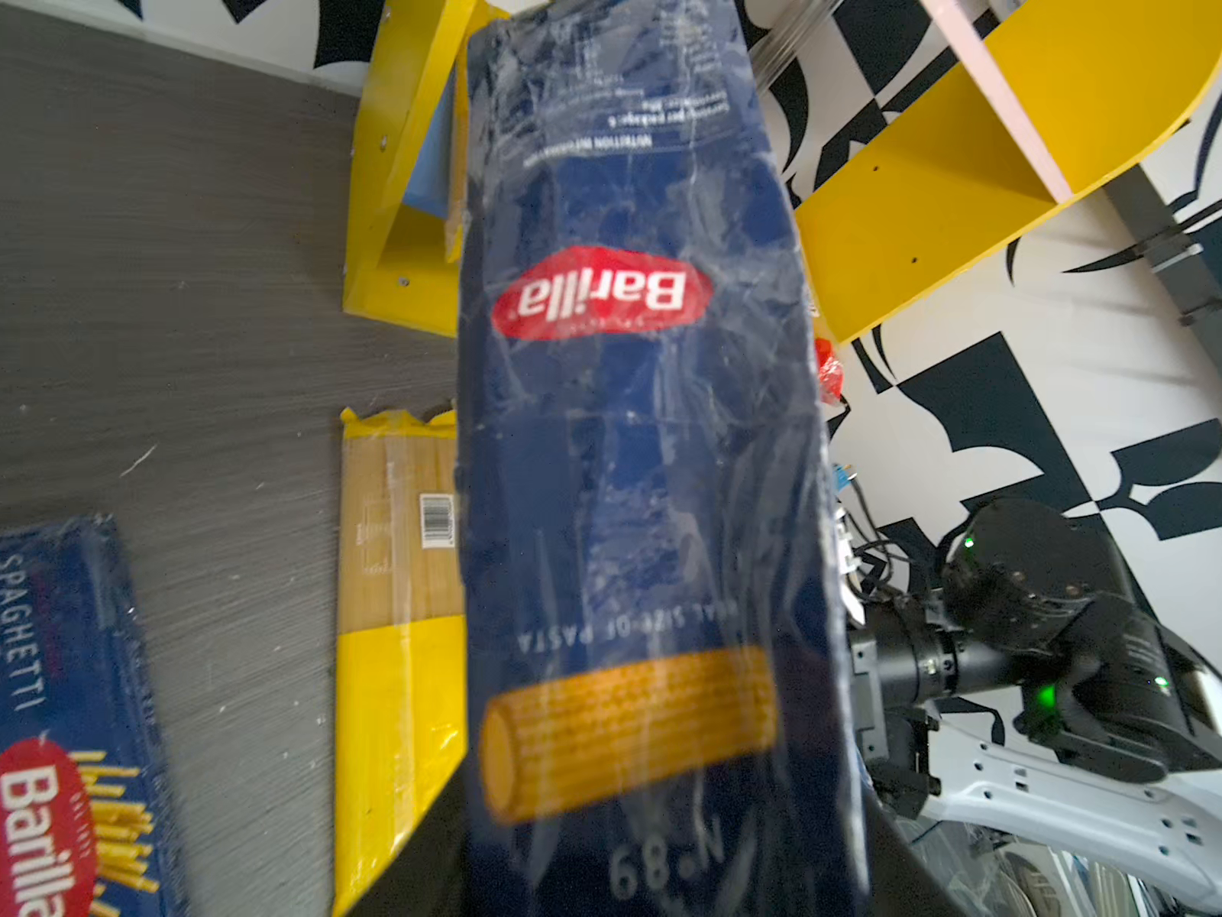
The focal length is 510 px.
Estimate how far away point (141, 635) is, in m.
0.29
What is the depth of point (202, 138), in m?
0.41
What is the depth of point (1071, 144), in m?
0.46
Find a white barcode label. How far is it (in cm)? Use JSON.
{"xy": [440, 526], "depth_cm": 38.0}
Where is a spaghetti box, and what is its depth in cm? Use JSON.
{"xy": [73, 724], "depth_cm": 24.4}
